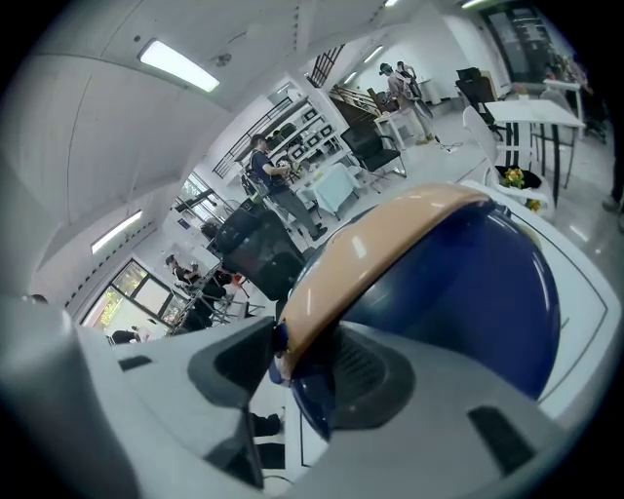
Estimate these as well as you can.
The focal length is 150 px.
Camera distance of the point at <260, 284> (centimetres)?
Roughly 109 centimetres from the viewpoint.

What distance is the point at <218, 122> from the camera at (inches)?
85 inches.

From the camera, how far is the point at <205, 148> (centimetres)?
The depth is 257 centimetres.

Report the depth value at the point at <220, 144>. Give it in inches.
234 inches.

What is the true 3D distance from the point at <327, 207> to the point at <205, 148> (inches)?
I'd say 123 inches.

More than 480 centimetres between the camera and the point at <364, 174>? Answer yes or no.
no

